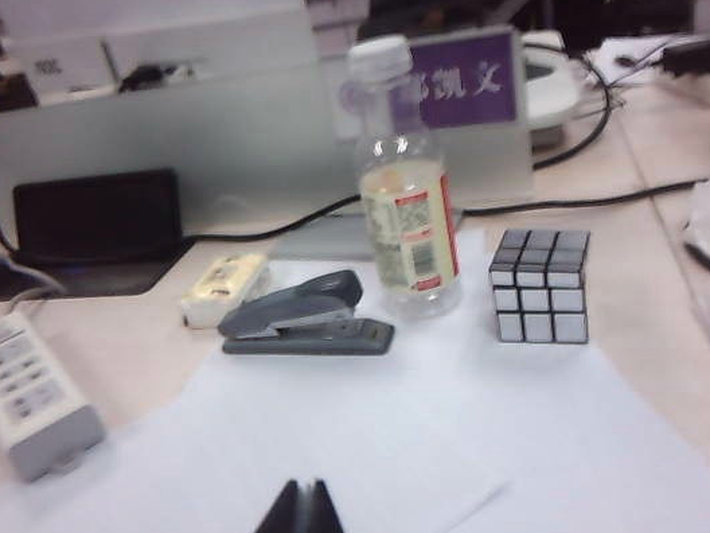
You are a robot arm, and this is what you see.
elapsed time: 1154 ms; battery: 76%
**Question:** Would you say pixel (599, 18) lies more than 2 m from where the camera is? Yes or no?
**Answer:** yes

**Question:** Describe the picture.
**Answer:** A blurry view of an office desk with a dark stapler, a clear plastic bottle, a puzzle cube and sheets of white paper in front of a low partition, with dark gripper tips at the bottom edge.

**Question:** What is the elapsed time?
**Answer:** 1154 ms

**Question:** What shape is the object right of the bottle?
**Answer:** It is a cube.

